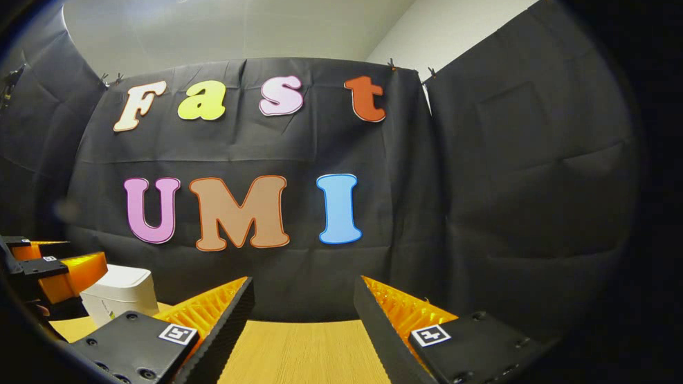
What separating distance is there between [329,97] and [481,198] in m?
0.81

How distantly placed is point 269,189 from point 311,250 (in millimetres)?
285

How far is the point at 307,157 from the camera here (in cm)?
82.3

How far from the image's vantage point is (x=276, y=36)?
163.1 cm

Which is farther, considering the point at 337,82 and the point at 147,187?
the point at 337,82

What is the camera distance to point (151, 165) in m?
0.66

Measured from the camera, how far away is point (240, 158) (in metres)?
0.76

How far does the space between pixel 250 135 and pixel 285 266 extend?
0.57 metres

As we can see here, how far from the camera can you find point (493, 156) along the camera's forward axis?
0.80 metres

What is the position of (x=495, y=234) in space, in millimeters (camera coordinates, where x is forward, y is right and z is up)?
(746, 633, -184)

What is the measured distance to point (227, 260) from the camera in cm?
69.3

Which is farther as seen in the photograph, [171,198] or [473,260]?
[473,260]

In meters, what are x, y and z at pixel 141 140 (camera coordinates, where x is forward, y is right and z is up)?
(0.666, -0.836, 0.264)

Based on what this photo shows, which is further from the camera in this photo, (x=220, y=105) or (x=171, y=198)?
(x=220, y=105)

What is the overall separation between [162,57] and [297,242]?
2.38 m

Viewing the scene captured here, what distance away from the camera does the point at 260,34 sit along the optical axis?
1.54 m

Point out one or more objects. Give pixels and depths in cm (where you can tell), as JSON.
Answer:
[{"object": "white garbage bin", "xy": [121, 293]}, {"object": "wooden tabletop", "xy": [302, 362], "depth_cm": 42.8}]

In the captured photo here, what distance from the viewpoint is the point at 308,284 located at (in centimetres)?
75.0
